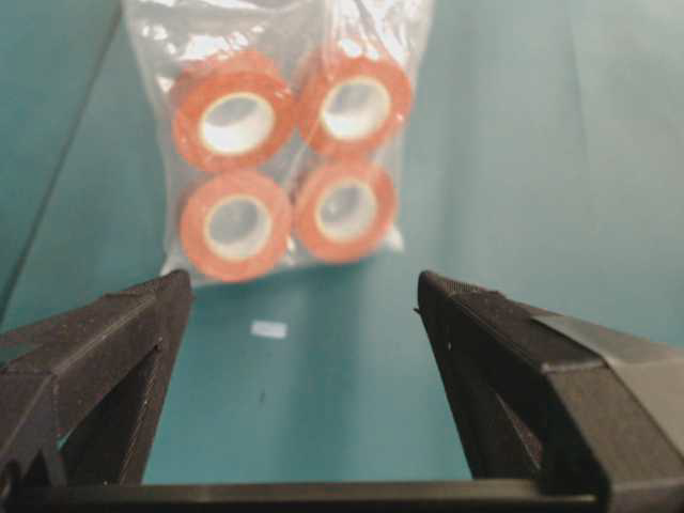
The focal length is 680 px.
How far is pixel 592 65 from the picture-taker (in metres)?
0.492

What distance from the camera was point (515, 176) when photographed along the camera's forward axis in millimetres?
417

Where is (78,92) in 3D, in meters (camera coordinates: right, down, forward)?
(-0.143, -0.091, 0.385)

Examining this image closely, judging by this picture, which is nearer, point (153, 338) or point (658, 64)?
point (153, 338)

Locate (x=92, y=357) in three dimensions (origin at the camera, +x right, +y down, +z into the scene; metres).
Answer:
(-0.033, 0.015, 0.094)

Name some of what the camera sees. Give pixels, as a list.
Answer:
- bag [283, 150]

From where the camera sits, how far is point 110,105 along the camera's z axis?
385 mm

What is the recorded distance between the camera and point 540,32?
502 mm

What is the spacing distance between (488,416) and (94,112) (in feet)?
1.056

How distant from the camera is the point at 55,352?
89mm

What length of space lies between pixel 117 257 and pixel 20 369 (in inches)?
10.24

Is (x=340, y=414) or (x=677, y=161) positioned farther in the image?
(x=677, y=161)

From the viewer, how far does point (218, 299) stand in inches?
13.51

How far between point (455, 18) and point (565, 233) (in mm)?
189

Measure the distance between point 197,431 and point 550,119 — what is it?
30.5 centimetres

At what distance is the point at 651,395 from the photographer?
0.078 metres

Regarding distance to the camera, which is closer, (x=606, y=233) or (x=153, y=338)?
(x=153, y=338)

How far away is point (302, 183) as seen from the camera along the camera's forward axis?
14.00 inches
